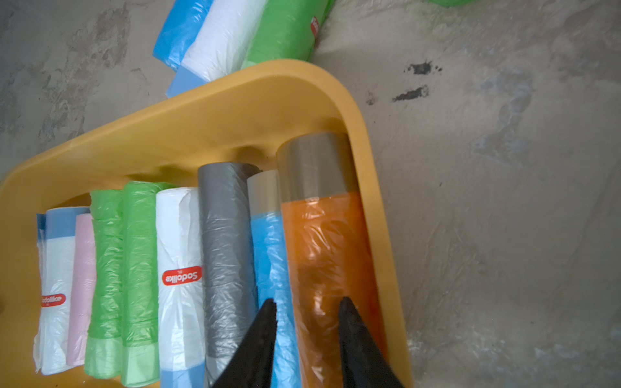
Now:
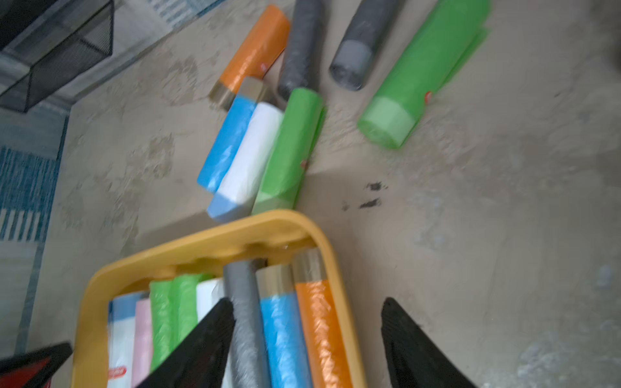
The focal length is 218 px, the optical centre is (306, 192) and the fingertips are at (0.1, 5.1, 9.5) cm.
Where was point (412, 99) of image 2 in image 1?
out of view
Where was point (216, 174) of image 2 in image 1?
[180, 40]
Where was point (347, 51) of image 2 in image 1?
out of view
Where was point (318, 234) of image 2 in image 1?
[341, 97]
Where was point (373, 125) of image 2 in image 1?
out of view
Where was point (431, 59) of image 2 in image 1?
out of view
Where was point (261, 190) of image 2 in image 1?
[247, 59]
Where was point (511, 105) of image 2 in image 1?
out of view
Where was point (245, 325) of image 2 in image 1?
[227, 251]
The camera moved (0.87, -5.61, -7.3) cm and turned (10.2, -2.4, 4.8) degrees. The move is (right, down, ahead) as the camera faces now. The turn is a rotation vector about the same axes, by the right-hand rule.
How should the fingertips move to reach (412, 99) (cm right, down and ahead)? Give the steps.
Same point in image 1: out of view, so can't triangulate
Depth by eye ~ 20.7 cm
Right of the camera ~ 10.1 cm
Down from the camera ~ -8.2 cm
Offset = (right, down, depth) - fingertips = (10.1, -8.2, 20.7) - (0.1, 5.1, 9.5) = (10.0, -13.3, 11.2) cm
Is that point where the fingertips would close? no
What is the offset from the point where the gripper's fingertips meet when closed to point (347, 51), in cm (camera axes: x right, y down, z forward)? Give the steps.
Same point in image 1: out of view, so can't triangulate
Depth by eye ~ 23.9 cm
Right of the camera ~ 4.5 cm
Down from the camera ~ -14.4 cm
Offset = (right, down, depth) - fingertips = (4.5, -14.4, 23.9) - (0.1, 5.1, 9.5) = (4.4, -19.5, 14.4) cm
Is that point where the fingertips would close? no
